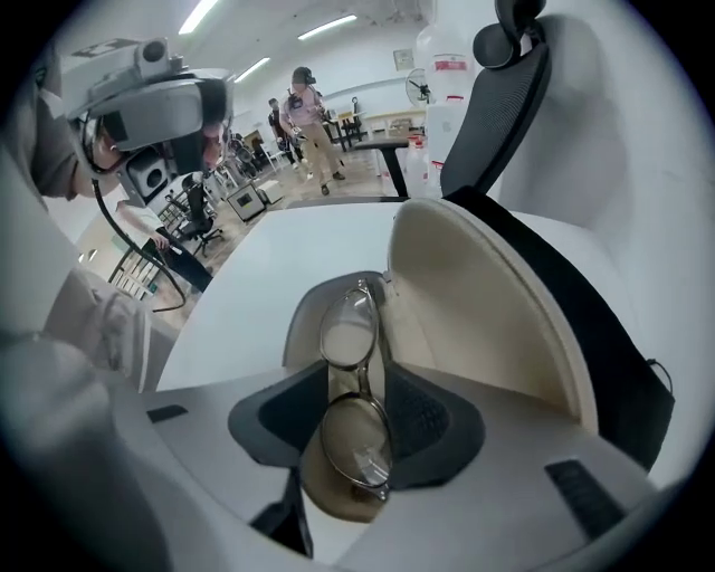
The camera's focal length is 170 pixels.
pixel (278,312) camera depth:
18.0 cm
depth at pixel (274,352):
15.5 cm
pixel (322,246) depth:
22.4 cm
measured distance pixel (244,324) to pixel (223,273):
12.9 cm
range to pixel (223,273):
24.3 cm
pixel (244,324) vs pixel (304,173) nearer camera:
pixel (244,324)
